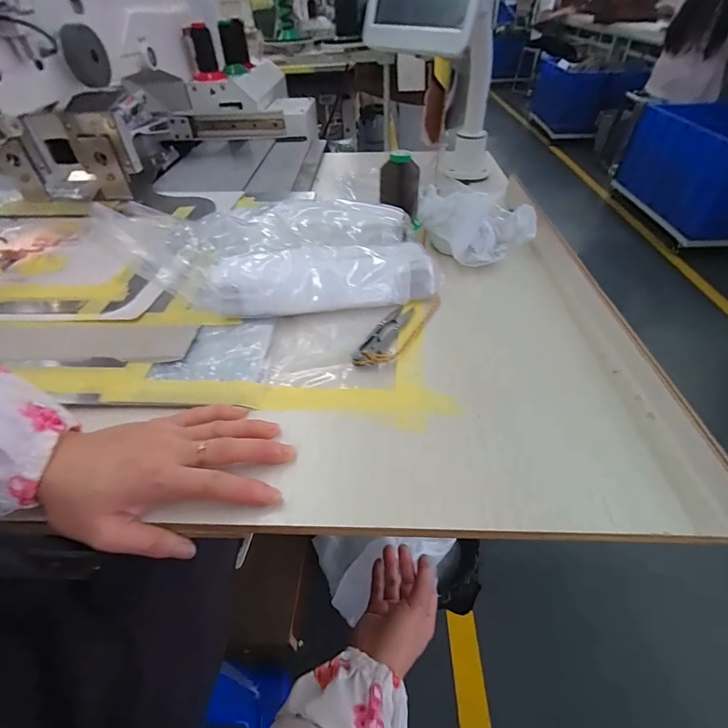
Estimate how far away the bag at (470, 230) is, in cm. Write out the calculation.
Endpoints: (418, 206), (534, 237)
Physical size ≈ 14.5 cm
Size in pixels = sqrt((534 - 418)^2 + (237 - 206)^2) = 120 px
Focal length ≈ 390 px
Distance = focal length * physical size / size in pixels = 390 * 14.5 / 120 = 47.1 cm
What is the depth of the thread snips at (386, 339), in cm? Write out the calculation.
Endpoints: (408, 305), (359, 366)
Physical size ≈ 7.5 cm
Size in pixels = sqrt((408 - 359)^2 + (366 - 305)^2) = 78 px
Distance = focal length * physical size / size in pixels = 390 * 7.5 / 78 = 37.5 cm
